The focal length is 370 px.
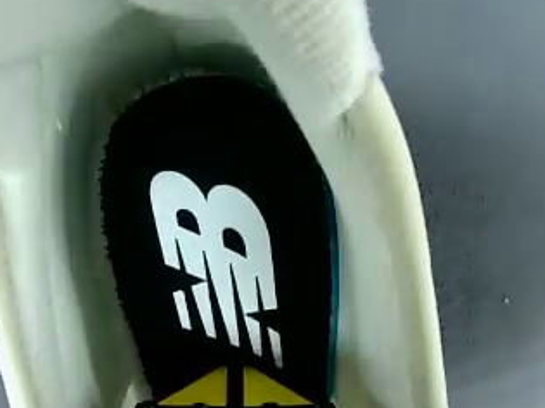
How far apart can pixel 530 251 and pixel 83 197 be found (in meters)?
0.196

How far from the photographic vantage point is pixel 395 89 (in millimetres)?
135

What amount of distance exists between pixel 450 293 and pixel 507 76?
107 millimetres

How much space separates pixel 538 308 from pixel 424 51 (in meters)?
0.143

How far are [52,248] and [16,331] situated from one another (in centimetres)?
2.8

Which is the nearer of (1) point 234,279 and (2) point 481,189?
(1) point 234,279

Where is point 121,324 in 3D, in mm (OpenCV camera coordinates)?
(-49, 39, 107)

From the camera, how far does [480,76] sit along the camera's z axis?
0.140 meters

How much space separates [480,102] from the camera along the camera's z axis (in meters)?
0.141

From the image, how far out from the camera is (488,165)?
0.143m

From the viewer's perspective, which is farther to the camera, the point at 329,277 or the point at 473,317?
the point at 473,317

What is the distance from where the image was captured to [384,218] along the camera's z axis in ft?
0.281

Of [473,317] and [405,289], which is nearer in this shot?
[405,289]

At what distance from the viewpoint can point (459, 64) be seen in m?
0.139

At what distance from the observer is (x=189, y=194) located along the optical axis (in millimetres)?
105

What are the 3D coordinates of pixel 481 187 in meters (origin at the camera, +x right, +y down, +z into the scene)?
(0.093, -0.009, 0.143)

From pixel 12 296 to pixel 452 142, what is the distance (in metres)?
0.169

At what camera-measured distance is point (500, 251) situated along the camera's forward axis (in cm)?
14.6

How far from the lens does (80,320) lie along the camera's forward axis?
94 mm

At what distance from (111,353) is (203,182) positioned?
62mm

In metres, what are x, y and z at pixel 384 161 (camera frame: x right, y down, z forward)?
(0.027, -0.010, 0.084)
